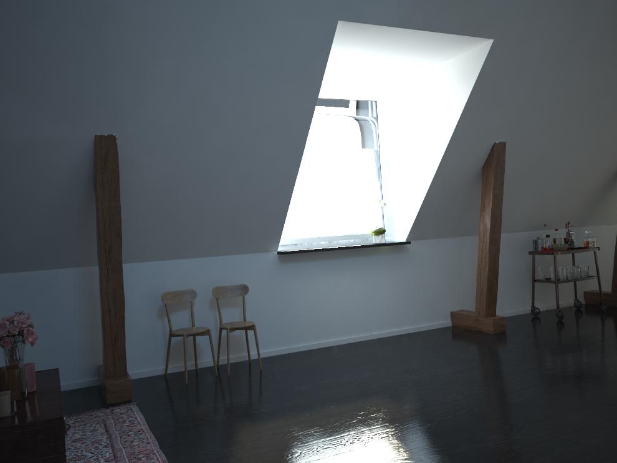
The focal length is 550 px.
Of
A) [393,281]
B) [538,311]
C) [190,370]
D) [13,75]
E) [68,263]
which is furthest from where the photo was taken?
[538,311]

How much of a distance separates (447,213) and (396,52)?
1.83 meters

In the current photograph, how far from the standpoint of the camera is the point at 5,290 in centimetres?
418

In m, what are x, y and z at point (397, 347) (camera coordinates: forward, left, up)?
(5.09, -0.82, -1.07)

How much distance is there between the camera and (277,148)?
172 inches

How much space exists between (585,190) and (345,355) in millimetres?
3612

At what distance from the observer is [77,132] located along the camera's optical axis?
3685 millimetres

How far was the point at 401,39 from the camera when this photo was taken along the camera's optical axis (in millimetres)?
4347

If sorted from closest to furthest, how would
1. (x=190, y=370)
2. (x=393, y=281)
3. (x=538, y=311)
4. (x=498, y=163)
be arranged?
(x=190, y=370), (x=498, y=163), (x=393, y=281), (x=538, y=311)

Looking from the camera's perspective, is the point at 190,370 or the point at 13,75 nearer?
the point at 13,75

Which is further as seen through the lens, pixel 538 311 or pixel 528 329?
pixel 538 311

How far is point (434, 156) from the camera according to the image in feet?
17.2

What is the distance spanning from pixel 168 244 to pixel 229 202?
62cm

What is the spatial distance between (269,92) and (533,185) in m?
3.36

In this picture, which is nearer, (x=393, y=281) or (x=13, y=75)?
(x=13, y=75)

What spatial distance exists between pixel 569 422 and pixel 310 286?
2.71m

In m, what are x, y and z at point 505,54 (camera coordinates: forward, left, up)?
(4.63, -1.66, 1.48)

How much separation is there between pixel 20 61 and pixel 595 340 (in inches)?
195

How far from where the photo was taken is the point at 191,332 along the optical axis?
441 centimetres

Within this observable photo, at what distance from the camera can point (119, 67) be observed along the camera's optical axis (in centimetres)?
351

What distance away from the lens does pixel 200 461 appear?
2.82 m

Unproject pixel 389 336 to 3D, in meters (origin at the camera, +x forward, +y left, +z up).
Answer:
(5.63, -0.82, -1.06)

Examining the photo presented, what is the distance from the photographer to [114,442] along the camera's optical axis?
10.3ft
